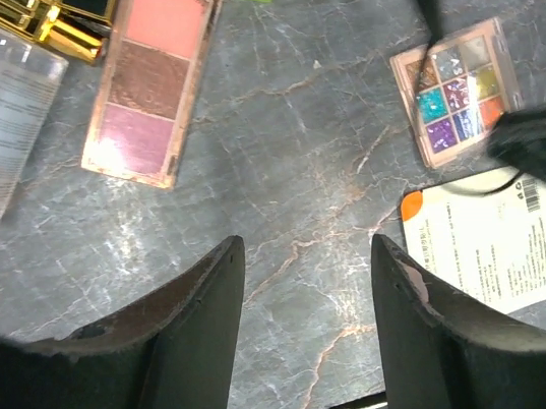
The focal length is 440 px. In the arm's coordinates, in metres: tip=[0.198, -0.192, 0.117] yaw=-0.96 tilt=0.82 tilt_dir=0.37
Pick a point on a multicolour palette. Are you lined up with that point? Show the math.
Multicolour palette: pixel (468, 85)
Where the gripper would land if lowered vertically: (262, 207)
Error right in the image: about 0.126 m
Error up in the image: about 0.070 m
Image right, in the arm's axes = (cos(yaw), sin(yaw)) = (cos(-0.96), sin(-0.96)) = (0.574, -0.819)
Image up, in the arm's axes = (-sin(yaw), cos(yaw)) = (0.819, 0.574)
Move = error right * image right + error up * image up = 0.126 * (0.574, -0.819) + 0.070 * (0.819, 0.574) = (0.130, -0.063) m
New position = tip + move = (0.198, -0.192) + (0.130, -0.063) = (0.328, -0.255) m
Length of the move = sqrt(0.130^2 + (-0.063)^2) = 0.144 m
Lined up (within 0.02 m)? 0.144 >= 0.02, so no
